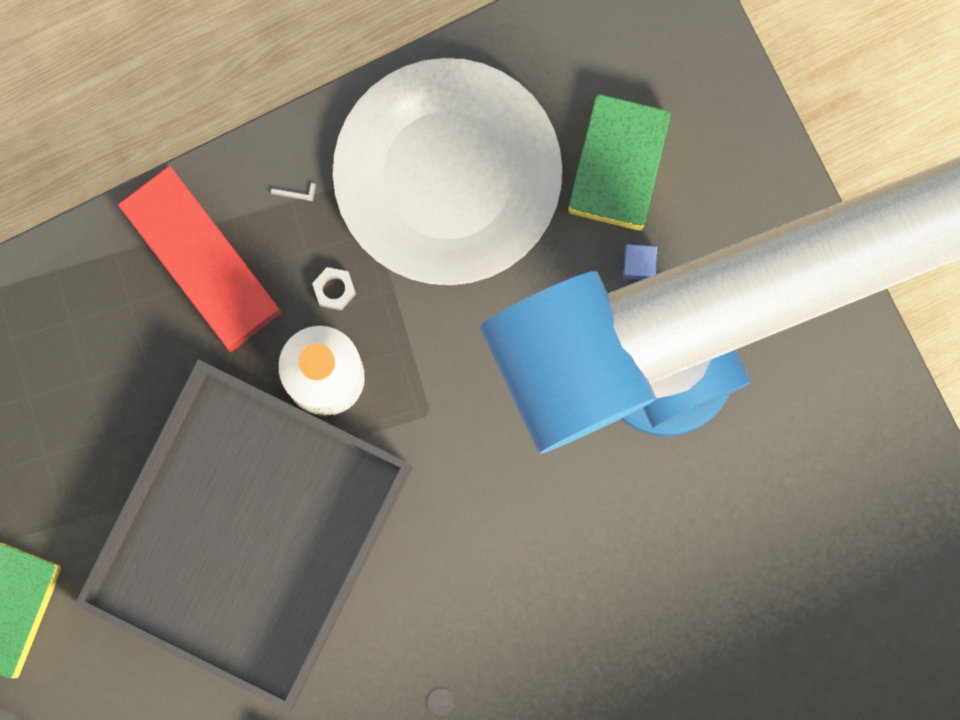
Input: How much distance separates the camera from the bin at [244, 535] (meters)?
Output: 2.72
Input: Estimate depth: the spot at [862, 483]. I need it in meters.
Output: 2.73
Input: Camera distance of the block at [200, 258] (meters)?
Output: 2.71
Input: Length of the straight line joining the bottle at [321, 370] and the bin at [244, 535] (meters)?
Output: 0.20
